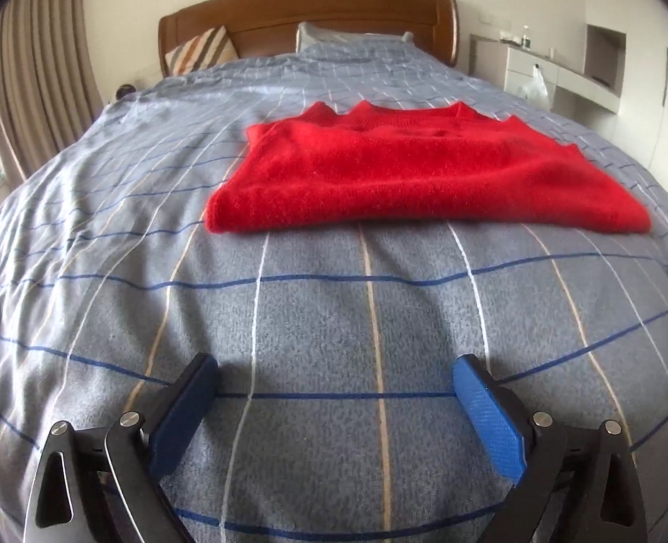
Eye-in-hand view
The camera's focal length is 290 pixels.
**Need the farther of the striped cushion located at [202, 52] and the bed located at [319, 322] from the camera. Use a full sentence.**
Seen from the camera, of the striped cushion located at [202, 52] and the bed located at [319, 322] the further one is the striped cushion.

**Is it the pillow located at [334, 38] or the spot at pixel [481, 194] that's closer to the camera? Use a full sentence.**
Comparing the pillow located at [334, 38] with the spot at pixel [481, 194], the nearer to the camera is the spot at pixel [481, 194].

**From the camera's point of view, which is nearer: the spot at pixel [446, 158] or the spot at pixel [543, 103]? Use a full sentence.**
Looking at the spot at pixel [446, 158] and the spot at pixel [543, 103], what sits nearer the lens is the spot at pixel [446, 158].

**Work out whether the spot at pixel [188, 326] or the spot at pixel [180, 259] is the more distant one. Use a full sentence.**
Between the spot at pixel [188, 326] and the spot at pixel [180, 259], the greater distance from the camera belongs to the spot at pixel [180, 259].

